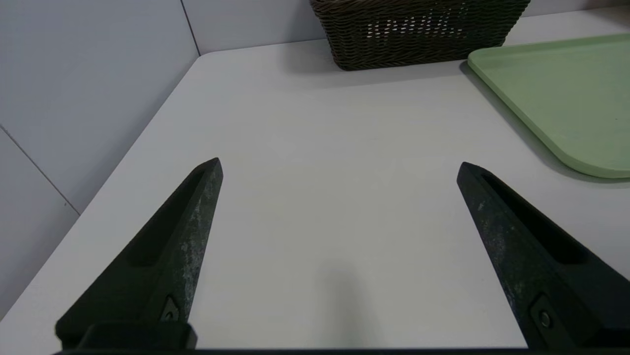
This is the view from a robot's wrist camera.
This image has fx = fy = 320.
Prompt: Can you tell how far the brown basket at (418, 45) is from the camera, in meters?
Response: 0.428 m

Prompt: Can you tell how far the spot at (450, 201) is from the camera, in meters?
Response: 0.249 m

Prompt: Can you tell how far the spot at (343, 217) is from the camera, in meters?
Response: 0.249 m

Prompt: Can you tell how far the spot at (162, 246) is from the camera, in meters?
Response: 0.080 m

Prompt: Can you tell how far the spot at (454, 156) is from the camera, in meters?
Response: 0.291 m

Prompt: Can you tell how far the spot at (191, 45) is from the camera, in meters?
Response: 0.581 m

